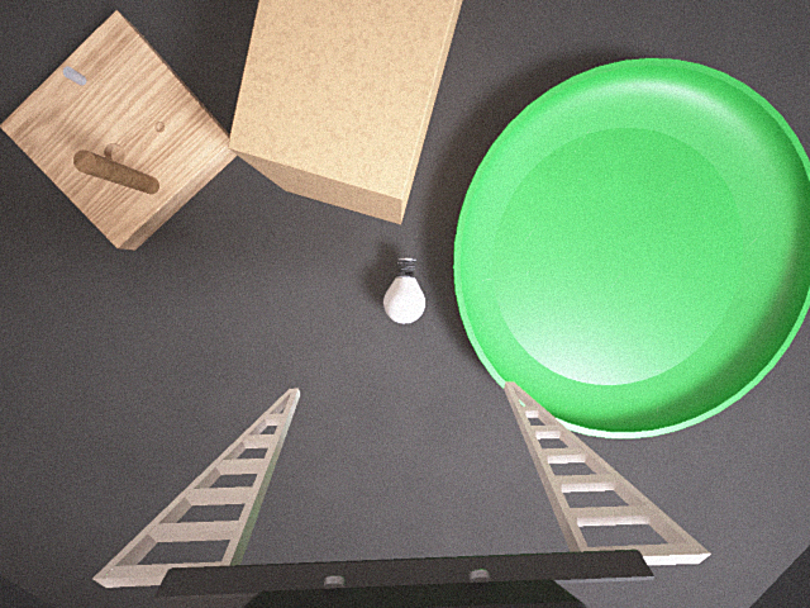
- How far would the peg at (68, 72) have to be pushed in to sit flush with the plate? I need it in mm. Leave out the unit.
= 7
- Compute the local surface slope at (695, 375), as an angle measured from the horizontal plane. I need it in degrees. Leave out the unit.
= 20
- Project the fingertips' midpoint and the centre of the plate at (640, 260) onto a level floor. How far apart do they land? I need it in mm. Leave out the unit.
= 179
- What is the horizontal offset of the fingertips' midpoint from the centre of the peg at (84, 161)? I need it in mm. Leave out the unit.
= 208
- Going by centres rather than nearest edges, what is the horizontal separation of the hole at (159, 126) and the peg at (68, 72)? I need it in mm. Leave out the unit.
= 57
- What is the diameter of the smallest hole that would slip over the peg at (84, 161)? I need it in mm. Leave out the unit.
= 12
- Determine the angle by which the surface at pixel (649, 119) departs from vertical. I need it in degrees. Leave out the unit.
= 75
